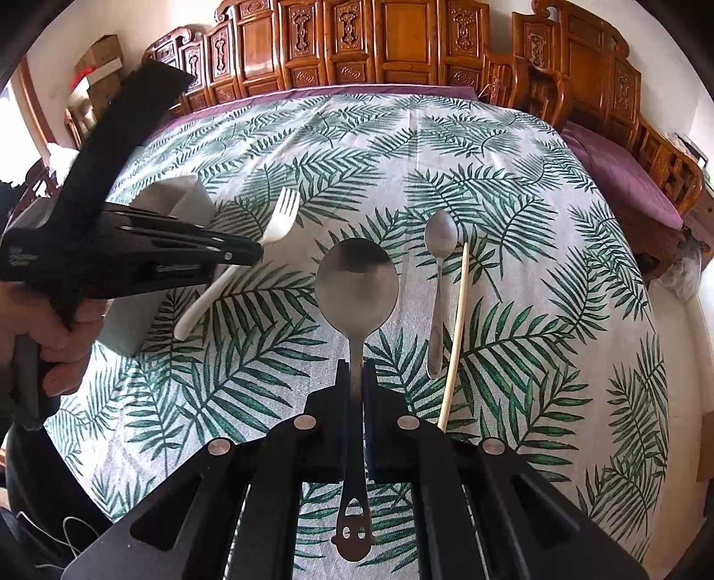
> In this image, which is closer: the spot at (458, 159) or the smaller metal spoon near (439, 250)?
The smaller metal spoon near (439, 250) is closer.
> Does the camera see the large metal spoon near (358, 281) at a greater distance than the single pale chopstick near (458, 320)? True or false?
False
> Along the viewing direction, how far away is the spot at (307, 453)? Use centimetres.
7.1 centimetres.
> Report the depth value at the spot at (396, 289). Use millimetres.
That's 139 millimetres.
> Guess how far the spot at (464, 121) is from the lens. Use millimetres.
It's about 383 millimetres away.
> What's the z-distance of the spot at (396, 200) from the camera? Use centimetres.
It's about 26.6 centimetres away.
